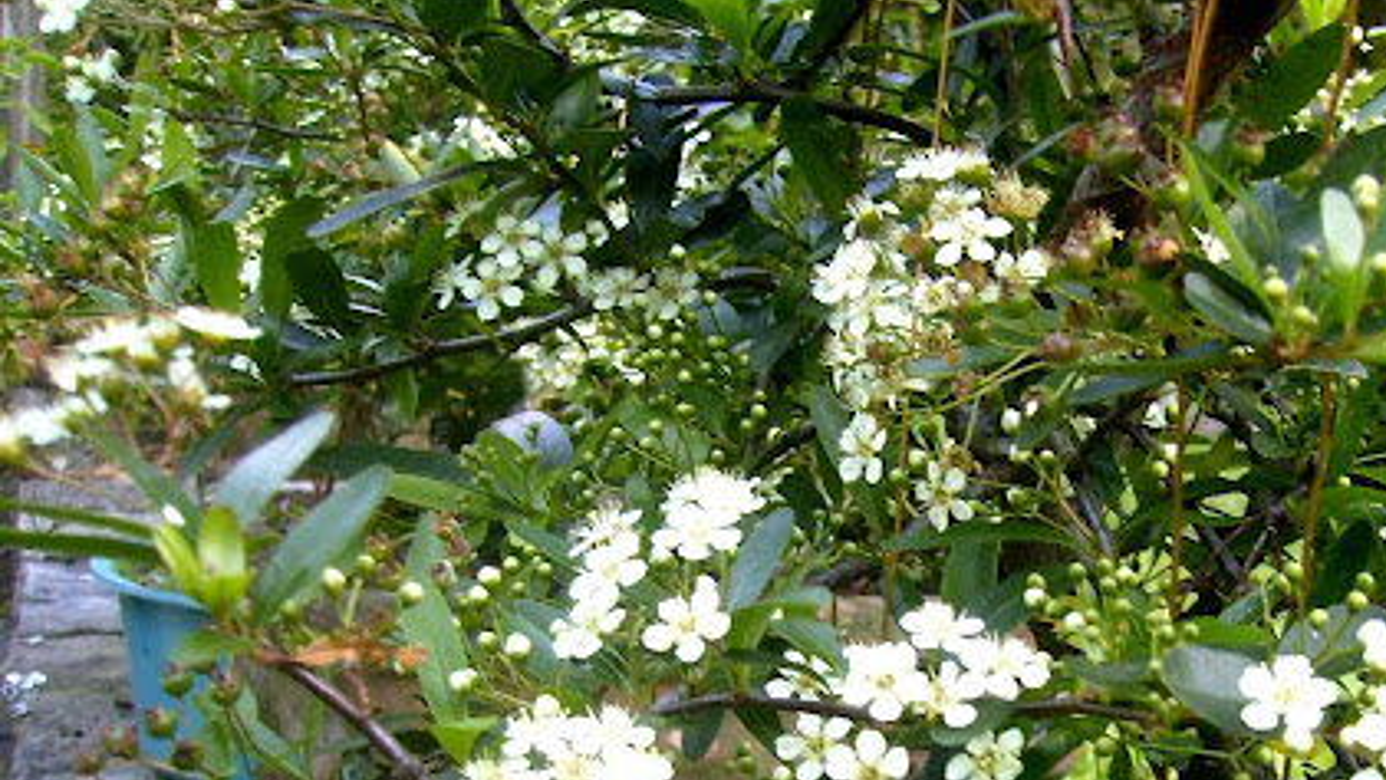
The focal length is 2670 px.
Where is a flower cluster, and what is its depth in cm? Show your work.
Location: (920, 314)
Edge pixels: (877, 482), (956, 149)
Span in the image = sqrt((956 - 877)^2 + (482 - 149)^2) = 342 px
Real span: about 4.7 cm
Depth = focal length * real span / span in the image = 2670 * 4.7 / 342 = 36.7 cm
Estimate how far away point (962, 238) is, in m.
0.361
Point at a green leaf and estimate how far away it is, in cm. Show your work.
Location: (436, 630)
Edge pixels: (419, 521), (455, 755)
Span in the image = sqrt((455 - 419)^2 + (755 - 521)^2) = 237 px
Real span: about 2.9 cm
Depth = focal length * real span / span in the image = 2670 * 2.9 / 237 = 32.7 cm
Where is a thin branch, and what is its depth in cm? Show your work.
Location: (446, 350)
Edge pixels: (288, 383), (590, 311)
Span in the image = sqrt((590 - 288)^2 + (383 - 311)^2) = 310 px
Real span: about 4.8 cm
Depth = focal length * real span / span in the image = 2670 * 4.8 / 310 = 41.3 cm
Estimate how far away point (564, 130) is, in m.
0.404
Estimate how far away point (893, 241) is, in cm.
37.8
